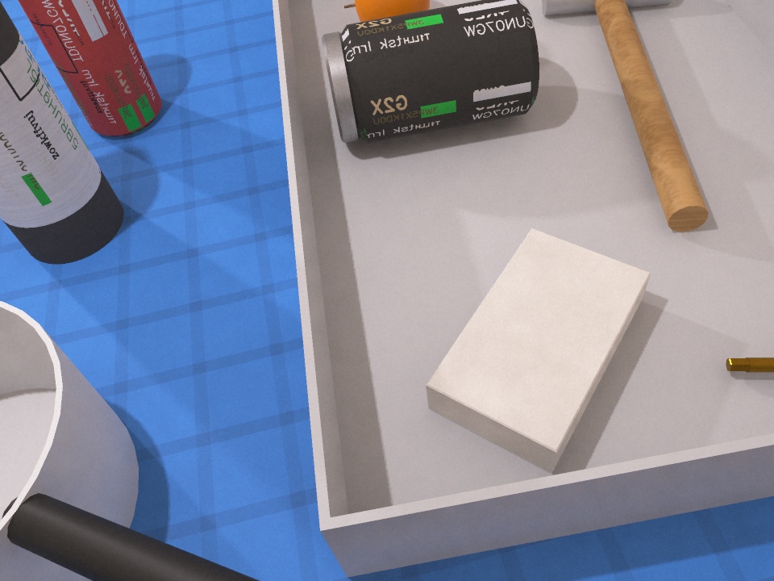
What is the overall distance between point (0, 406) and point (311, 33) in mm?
423

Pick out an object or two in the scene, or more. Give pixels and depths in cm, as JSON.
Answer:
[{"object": "jar", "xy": [433, 69], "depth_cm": 46.6}]

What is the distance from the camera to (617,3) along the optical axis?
0.570 meters

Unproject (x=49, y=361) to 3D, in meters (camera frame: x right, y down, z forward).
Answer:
(-0.196, 0.042, 0.387)

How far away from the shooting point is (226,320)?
0.444 metres

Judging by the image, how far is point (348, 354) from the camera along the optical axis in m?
0.414

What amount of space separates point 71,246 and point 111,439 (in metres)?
0.186

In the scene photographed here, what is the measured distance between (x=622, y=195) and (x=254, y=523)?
0.326m

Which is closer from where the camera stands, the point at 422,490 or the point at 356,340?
the point at 422,490

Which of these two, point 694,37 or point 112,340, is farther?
point 694,37

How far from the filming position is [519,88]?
48.0 centimetres

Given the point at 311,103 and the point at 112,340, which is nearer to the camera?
the point at 112,340

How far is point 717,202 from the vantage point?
0.458m

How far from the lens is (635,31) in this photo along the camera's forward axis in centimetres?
54.9

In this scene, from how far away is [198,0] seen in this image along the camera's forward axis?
704mm

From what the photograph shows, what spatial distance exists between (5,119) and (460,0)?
1.403 ft

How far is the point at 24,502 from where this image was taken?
11.00 inches

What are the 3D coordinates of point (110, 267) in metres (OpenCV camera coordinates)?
(-0.202, -0.017, 0.484)
